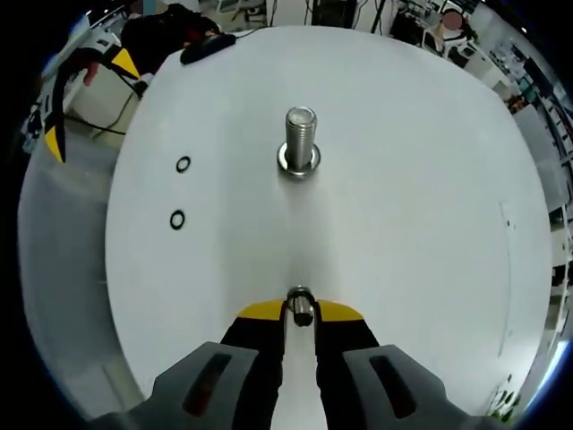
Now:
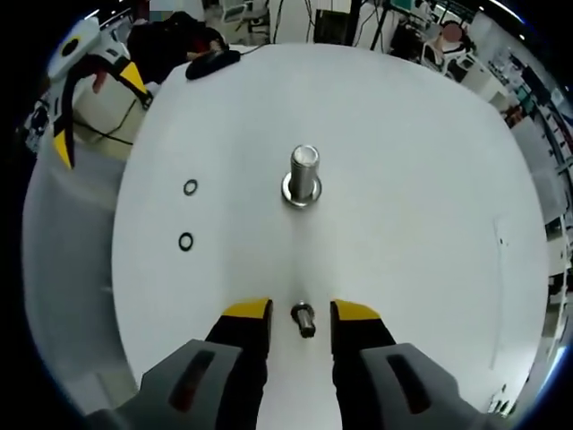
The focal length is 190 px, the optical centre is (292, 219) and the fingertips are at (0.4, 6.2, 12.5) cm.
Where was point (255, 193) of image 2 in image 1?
[250, 165]
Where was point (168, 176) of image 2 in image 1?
[161, 156]
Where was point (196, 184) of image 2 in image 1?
[189, 161]
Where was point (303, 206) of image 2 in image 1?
[300, 175]
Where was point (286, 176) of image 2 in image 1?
[282, 147]
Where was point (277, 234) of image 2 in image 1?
[273, 207]
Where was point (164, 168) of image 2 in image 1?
[157, 150]
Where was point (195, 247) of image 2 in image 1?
[187, 225]
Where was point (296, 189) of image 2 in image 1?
[293, 157]
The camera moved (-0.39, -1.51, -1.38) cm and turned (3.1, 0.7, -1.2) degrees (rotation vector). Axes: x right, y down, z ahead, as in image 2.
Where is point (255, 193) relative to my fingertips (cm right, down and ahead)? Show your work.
In image 1: (250, 165)
Lens distortion: too large to triangulate
Estimated depth ≈ 18.5 cm
Right of the camera = (x − centre x) × depth ÷ focal length = (255 − 292) × 18.5 ÷ 190 = -3.6 cm
Down from the camera = (y − centre y) × depth ÷ focal length = (193 − 219) × 18.5 ÷ 190 = -2.5 cm
Offset = (right, down, depth) − fingertips = (-3.6, -2.5, 18.5) − (0.4, 6.2, 12.5) = (-4.0, -8.7, 6.0) cm
Between the fingers? no
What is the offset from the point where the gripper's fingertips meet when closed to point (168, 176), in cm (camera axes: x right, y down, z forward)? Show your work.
In image 1: (161, 156)
Lens distortion: too large to triangulate
Estimated depth ≈ 19.1 cm
Right of the camera ≈ -15.1 cm
Down from the camera ≈ -5.3 cm
Offset = (right, down, depth) − fingertips = (-15.1, -5.3, 19.1) − (0.4, 6.2, 12.5) = (-15.5, -11.5, 6.6) cm
Between the fingers? no
